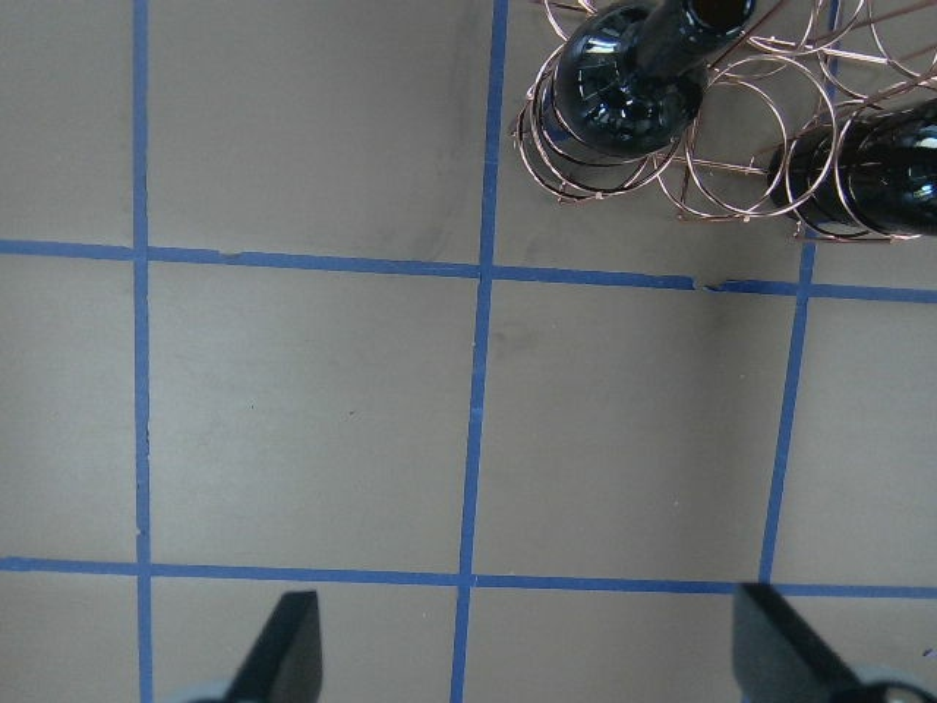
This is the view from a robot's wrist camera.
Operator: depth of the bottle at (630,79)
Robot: 29.1 centimetres
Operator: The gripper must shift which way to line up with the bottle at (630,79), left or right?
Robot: right
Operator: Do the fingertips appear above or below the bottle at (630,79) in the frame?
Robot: below
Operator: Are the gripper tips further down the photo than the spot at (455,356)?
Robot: yes
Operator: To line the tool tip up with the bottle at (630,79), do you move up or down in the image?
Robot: up
